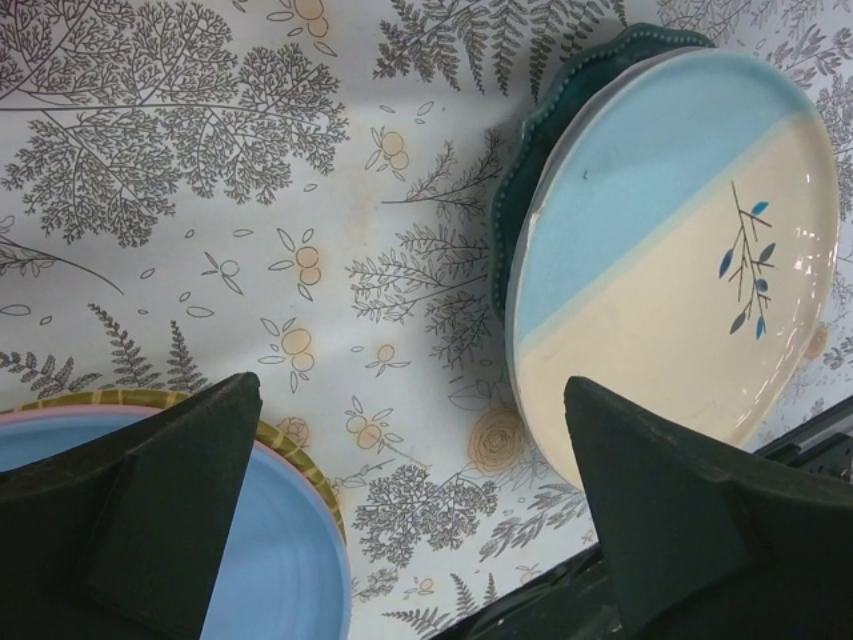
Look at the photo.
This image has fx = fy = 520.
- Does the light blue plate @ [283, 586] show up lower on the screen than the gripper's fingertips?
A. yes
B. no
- A
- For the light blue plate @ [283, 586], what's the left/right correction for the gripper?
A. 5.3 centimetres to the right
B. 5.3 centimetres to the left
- B
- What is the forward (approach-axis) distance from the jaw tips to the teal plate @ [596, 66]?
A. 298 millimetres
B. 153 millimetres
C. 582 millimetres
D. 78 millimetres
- B
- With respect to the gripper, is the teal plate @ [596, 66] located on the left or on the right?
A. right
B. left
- A
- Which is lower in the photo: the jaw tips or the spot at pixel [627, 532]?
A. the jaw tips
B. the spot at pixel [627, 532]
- B
